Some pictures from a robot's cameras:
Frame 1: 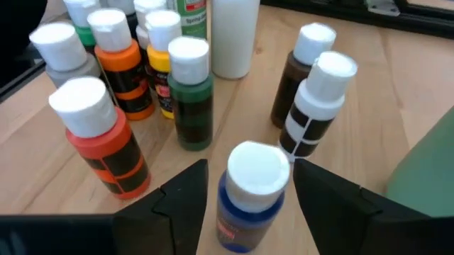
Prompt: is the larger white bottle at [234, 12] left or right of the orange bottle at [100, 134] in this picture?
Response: Right.

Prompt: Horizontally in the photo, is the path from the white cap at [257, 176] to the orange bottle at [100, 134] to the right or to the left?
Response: Left.

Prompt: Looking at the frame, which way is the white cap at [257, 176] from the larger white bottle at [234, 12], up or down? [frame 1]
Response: Down.

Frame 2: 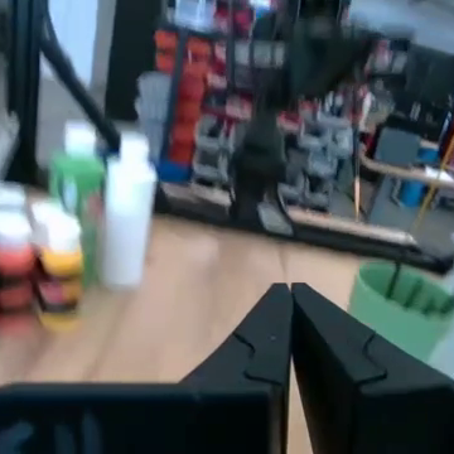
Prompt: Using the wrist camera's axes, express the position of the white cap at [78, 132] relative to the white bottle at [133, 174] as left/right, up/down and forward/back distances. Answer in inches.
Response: Left: 1.9 inches; up: 1.5 inches; back: 0.5 inches.

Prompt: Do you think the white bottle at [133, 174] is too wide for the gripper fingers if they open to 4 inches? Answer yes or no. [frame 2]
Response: No.

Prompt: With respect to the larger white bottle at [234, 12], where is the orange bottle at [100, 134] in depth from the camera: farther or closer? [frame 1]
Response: Closer.

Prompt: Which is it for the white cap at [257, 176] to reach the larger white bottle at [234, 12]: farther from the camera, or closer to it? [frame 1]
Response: Farther.

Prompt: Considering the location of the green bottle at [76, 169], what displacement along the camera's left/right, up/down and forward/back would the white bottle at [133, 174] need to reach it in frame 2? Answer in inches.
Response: Left: 1.9 inches; up: 0.1 inches; back: 0.7 inches.

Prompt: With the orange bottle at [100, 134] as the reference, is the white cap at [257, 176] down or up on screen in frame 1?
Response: Down.

